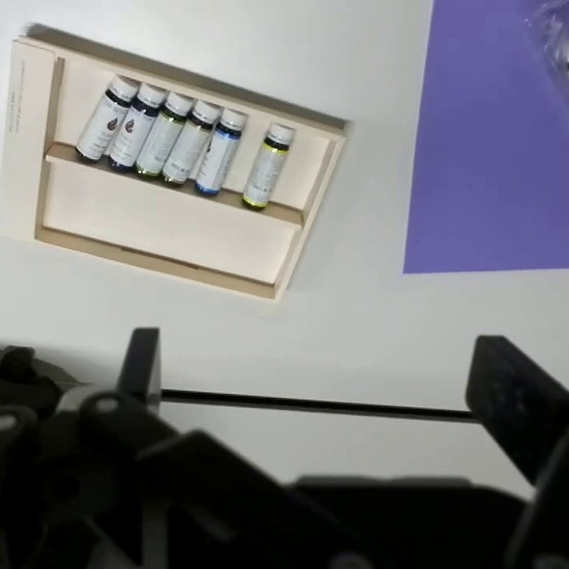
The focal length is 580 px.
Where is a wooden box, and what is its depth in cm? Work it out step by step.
Location: (92, 210)
Opposite edges: (6, 126), (313, 220)
Apparent size = sqrt((313 - 6)**2 + (220 - 126)**2) = 321 px
Actual size ~ 28.5 cm
Depth = focal length * actual size / apparent size = 580 * 28.5 / 321 = 51.5 cm
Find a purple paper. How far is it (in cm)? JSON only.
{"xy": [528, 202], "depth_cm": 55.2}
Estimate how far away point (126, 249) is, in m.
0.585
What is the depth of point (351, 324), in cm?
63.1
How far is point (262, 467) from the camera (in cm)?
75.3
